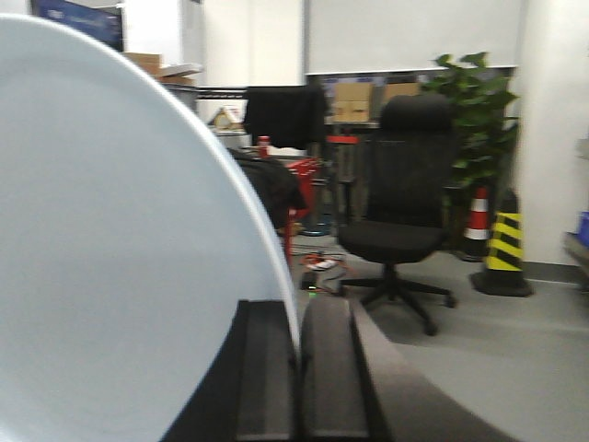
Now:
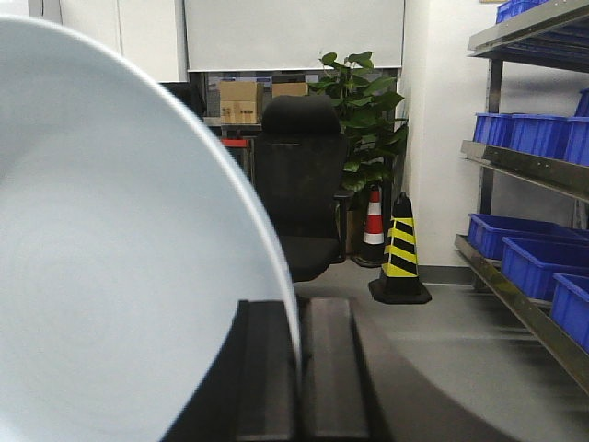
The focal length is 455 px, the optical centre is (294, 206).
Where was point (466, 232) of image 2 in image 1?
[577, 230]
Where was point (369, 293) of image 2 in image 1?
[469, 284]
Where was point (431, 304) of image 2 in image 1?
[533, 298]
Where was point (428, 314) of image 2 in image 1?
[530, 307]
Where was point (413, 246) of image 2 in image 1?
[519, 241]
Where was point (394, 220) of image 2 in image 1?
[499, 215]
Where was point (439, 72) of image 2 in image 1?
[556, 71]
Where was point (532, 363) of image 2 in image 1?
out of view
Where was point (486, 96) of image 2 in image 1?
out of view
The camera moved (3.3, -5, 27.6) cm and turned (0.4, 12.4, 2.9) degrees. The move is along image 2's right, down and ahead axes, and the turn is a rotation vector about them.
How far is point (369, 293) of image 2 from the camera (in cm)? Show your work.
In image 1: (469, 284)
Lens distortion: small
Corrected for the turn = (469, 284) rotated by (-0.4, -12.4, -2.9) degrees = (367, 277)
Shift in y = 277 - 293 = -16 px
Pixels from centre = 277 - 206 = 71 px
Depth = (focal length * move down - pixels from centre * move ahead) / shift = (455 * (-5) - 71 * 27.6) / (-16) = (-2275 - 1959.6) / (-16) = -4234.6 / (-16) = 264.7 cm
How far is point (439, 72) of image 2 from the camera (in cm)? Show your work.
In image 1: (556, 71)
Lens distortion: small
Corrected for the turn = (556, 71) rotated by (-0.4, -12.4, -2.9) degrees = (431, 77)
Shift in x = 431 - 439 = -8 px, too small to triangulate
Depth ~ 263.3 cm
